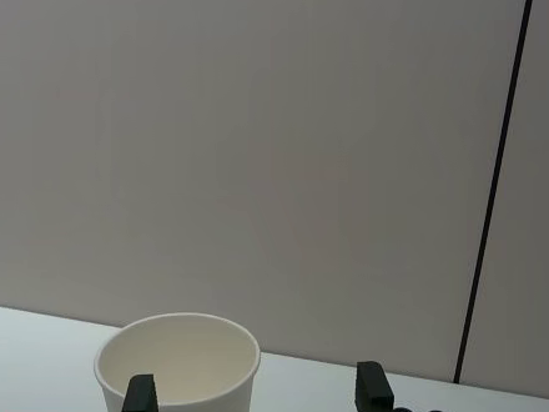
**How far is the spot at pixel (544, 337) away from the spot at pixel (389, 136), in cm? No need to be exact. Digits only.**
20

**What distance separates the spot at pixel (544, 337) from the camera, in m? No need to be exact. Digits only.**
0.39

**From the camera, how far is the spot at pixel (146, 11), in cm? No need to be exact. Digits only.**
39

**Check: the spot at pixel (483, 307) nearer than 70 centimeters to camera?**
Yep

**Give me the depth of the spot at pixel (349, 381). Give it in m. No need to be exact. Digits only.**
0.41

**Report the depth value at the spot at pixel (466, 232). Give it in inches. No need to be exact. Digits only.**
15

